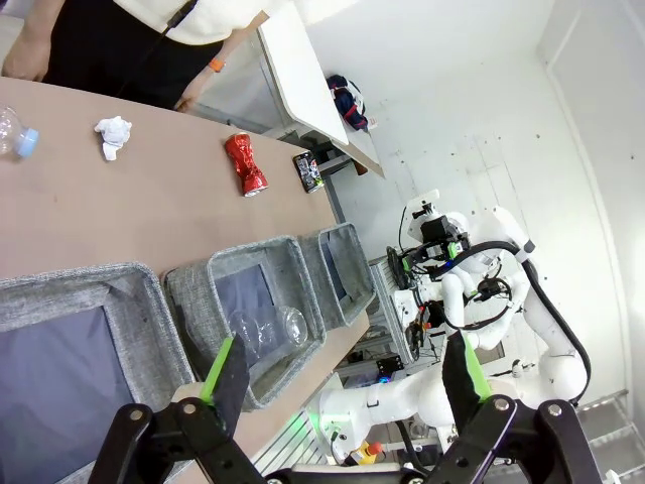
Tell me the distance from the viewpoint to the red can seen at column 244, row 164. In this image, the depth of the red can seen at column 244, row 164 is roughly 2.3 feet.
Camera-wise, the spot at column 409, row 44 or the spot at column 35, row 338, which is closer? For the spot at column 409, row 44 versus the spot at column 35, row 338, closer to the camera is the spot at column 35, row 338.
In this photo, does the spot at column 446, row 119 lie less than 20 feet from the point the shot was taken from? Yep.
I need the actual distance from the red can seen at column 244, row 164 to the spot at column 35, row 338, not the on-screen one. Taking depth into account, the red can seen at column 244, row 164 and the spot at column 35, row 338 are 1.7 feet apart.
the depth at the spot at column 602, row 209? The spot at column 602, row 209 sits 8.9 feet from the camera.
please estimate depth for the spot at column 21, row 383 The distance between the lens and the spot at column 21, row 383 is 0.8 feet.
